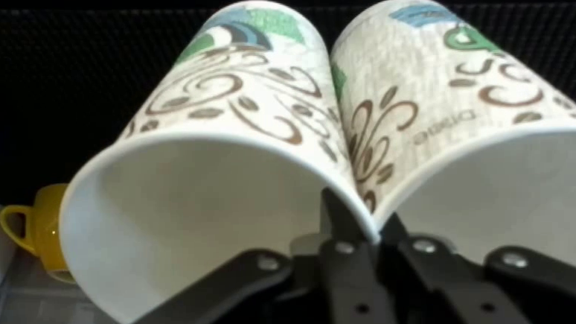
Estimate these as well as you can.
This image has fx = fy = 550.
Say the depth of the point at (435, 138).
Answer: 14.2 cm
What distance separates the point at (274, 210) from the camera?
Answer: 20.5 cm
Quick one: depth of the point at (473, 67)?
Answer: 16.1 cm
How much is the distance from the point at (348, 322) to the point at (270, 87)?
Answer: 8.0 cm
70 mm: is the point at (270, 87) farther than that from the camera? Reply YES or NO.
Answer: YES
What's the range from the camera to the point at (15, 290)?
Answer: 49.1 cm
